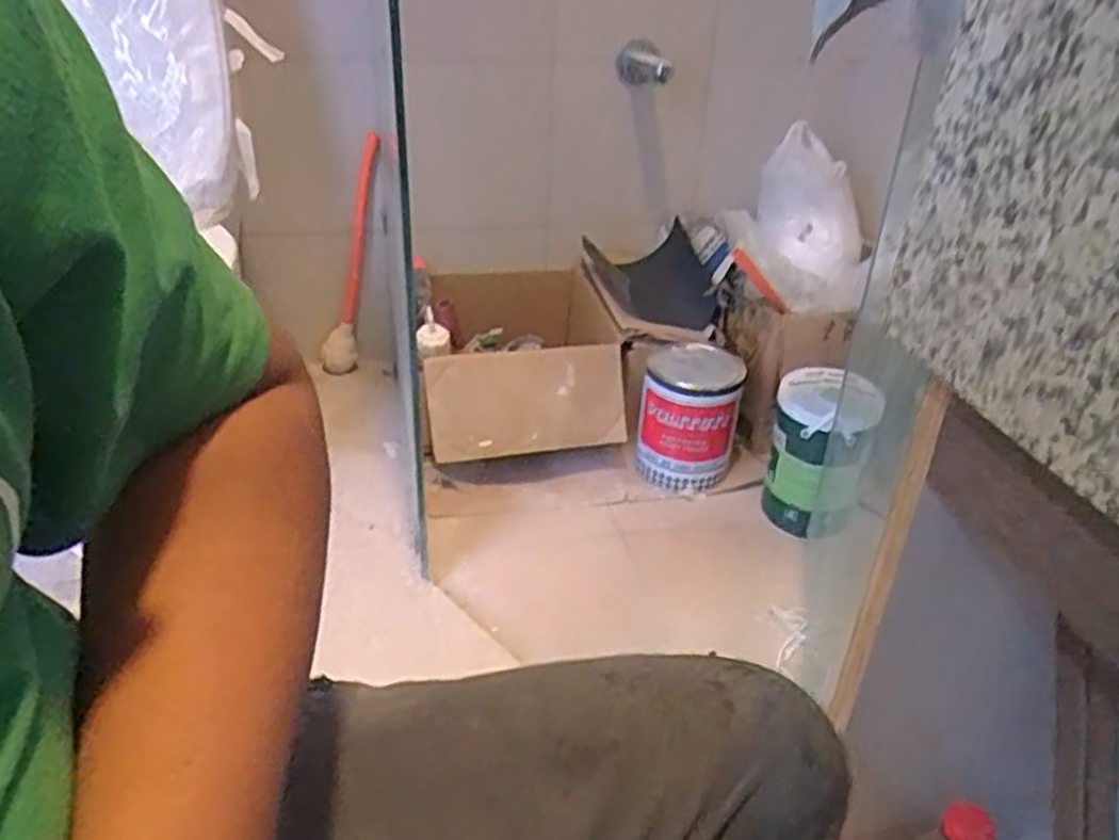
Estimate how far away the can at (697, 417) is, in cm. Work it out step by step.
Edges: (691, 342), (691, 490)
Physical size ~ 25.5 cm
Apparent size = 490 - 342 = 148 px
Focal length ~ 840 px
Depth = focal length * physical size / apparent size = 840 * 25.5 / 148 = 144.7 cm
